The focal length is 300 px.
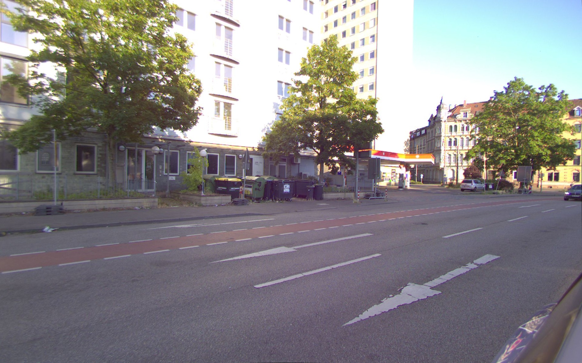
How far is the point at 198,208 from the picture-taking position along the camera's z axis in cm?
1384

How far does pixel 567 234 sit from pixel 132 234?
39.5 ft

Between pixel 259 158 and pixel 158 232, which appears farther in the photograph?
pixel 259 158

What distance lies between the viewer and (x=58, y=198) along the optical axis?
37.8 feet

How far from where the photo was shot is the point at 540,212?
569 inches

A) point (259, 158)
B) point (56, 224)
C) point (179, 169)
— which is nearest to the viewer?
point (56, 224)

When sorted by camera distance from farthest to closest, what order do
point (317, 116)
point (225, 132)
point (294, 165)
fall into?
point (294, 165), point (225, 132), point (317, 116)

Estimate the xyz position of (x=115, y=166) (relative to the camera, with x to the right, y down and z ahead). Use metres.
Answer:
(-9.01, -0.56, 15.78)

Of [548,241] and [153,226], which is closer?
[548,241]

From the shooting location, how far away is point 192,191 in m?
17.2

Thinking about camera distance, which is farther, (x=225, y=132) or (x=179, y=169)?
(x=225, y=132)

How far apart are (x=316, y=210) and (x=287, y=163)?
475 inches

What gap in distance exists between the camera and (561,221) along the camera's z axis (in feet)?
36.9

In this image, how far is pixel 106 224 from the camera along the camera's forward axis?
391 inches

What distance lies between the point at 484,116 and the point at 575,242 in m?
46.6

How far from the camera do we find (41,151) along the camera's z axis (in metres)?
15.6

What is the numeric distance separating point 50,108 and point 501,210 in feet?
67.7

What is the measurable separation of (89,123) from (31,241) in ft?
27.4

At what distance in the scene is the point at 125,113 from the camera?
1172 cm

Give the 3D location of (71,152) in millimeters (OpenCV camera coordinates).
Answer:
(-11707, -1355, 16344)

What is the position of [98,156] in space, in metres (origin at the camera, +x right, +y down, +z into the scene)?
(-10.82, -1.16, 17.22)

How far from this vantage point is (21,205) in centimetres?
1085

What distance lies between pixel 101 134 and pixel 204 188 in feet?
23.7
